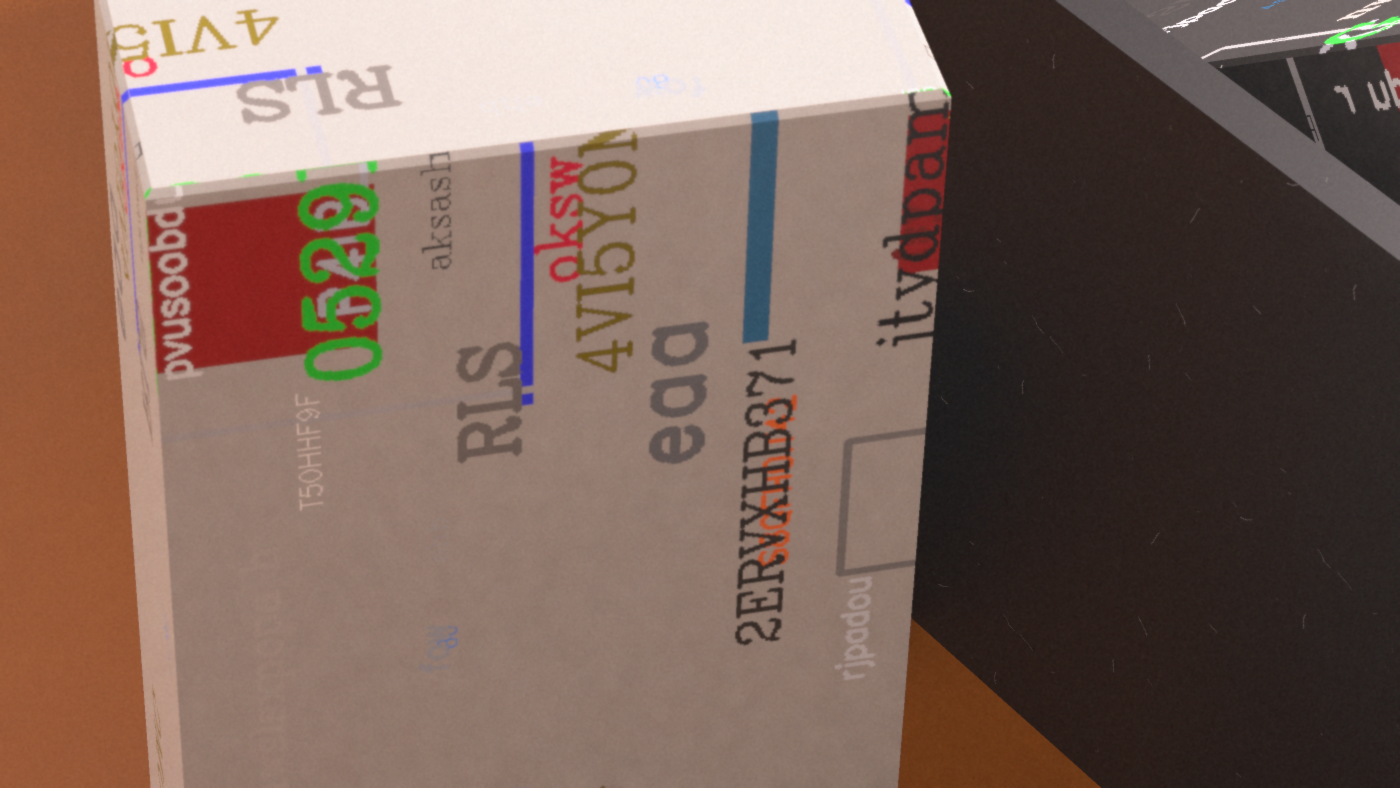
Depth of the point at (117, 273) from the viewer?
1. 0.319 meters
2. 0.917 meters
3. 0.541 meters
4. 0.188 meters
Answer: 3.
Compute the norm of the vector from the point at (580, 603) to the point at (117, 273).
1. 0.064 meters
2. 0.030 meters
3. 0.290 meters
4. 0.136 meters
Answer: 1.
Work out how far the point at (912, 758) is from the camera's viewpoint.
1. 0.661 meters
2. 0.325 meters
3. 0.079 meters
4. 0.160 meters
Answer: 1.
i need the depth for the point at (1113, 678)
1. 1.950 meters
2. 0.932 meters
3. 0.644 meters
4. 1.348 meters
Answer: 3.
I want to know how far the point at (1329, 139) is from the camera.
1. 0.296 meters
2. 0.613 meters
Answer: 2.
